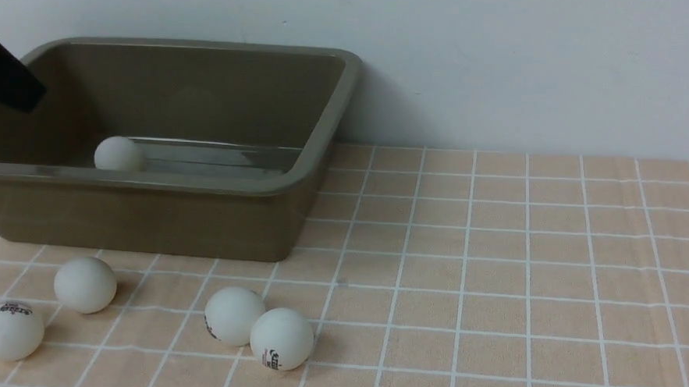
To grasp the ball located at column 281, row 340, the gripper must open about 0.04 meters.
